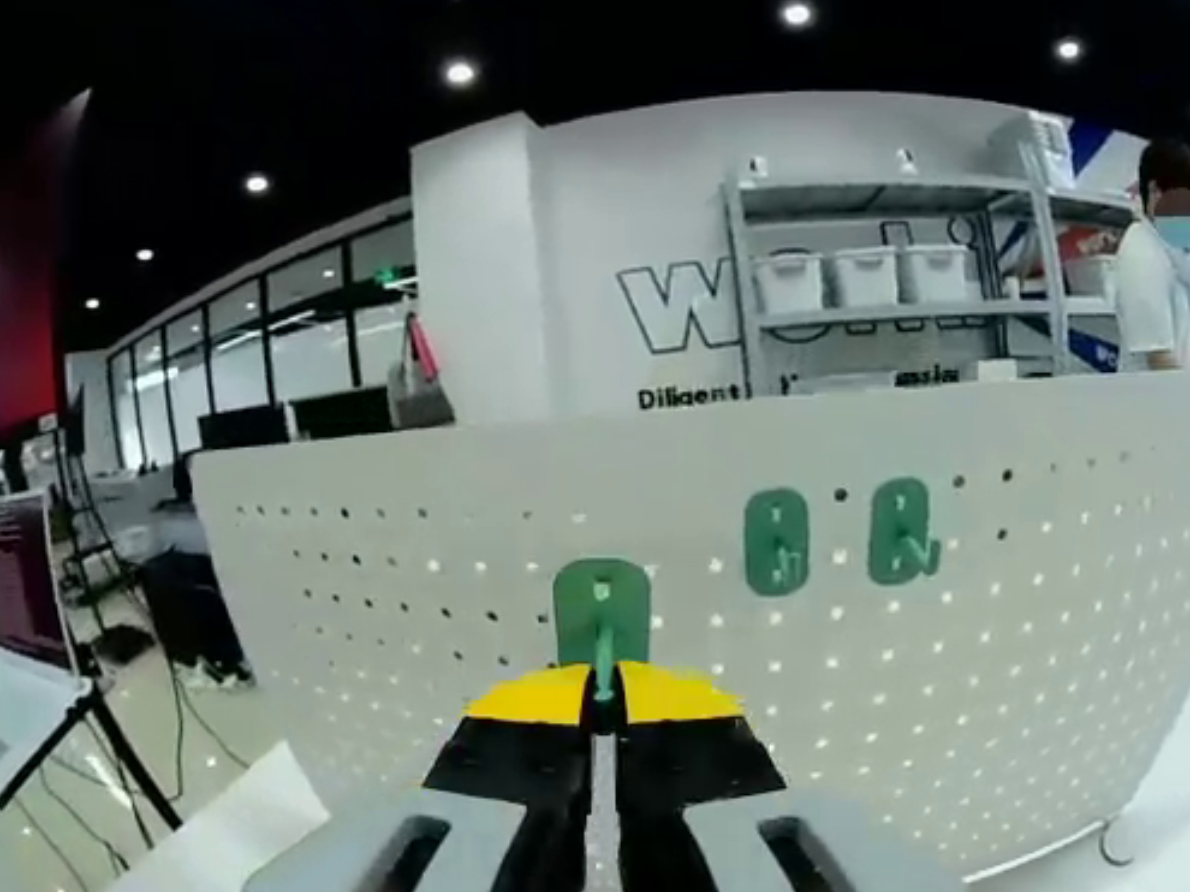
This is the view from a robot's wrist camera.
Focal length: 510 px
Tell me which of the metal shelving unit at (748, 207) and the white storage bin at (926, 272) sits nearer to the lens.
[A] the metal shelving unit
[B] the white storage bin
[B]
